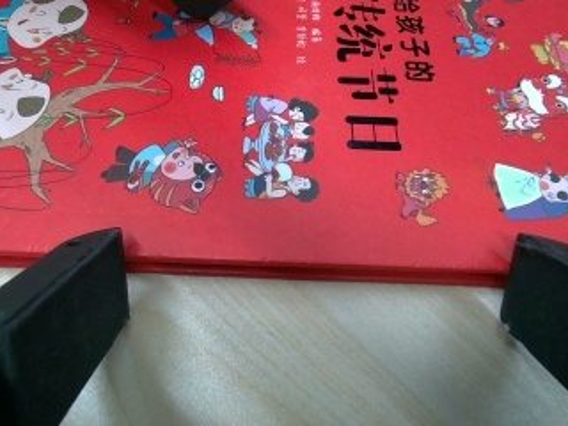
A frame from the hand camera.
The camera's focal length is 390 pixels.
distance camera point (265, 283)
(in metres)

0.092

Next, the distance between the red picture book at (325, 107) and point (220, 240). (in metres)

0.054

Which of point (515, 220) or the red picture book at (325, 107) is the shorter distance from the camera?

point (515, 220)

